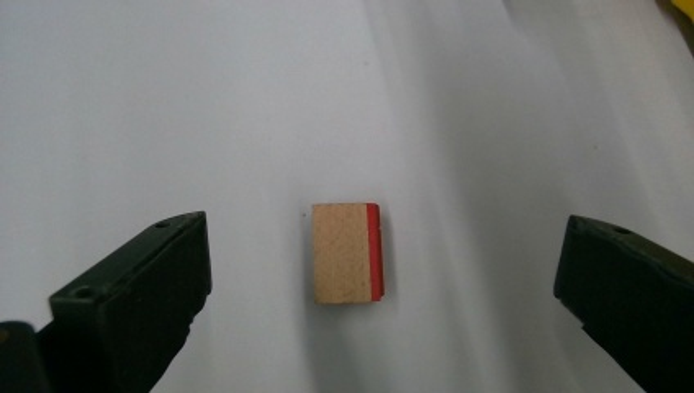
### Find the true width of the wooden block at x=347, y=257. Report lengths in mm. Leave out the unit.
24

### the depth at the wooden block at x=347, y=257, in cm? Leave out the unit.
12.8

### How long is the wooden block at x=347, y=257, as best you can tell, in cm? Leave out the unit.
3.5

